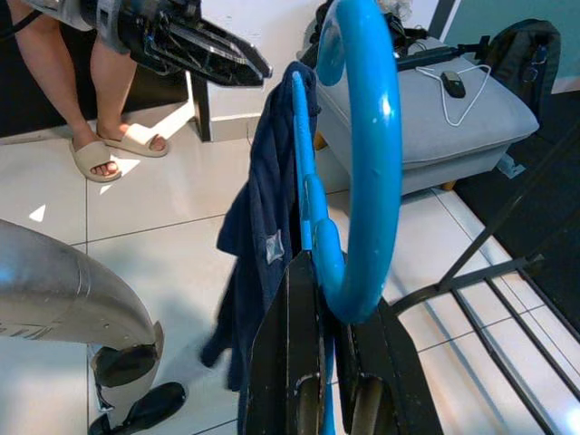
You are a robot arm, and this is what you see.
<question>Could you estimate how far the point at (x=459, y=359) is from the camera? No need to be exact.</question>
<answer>0.90 m.</answer>
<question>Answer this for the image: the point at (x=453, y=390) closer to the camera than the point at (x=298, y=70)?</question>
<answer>No.</answer>
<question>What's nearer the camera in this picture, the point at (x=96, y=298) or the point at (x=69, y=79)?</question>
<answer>The point at (x=96, y=298).</answer>
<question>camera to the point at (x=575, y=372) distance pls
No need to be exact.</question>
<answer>0.88 m.</answer>
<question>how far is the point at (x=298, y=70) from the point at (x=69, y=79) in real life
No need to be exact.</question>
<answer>1.11 m.</answer>
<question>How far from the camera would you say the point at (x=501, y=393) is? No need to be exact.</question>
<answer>0.85 m.</answer>
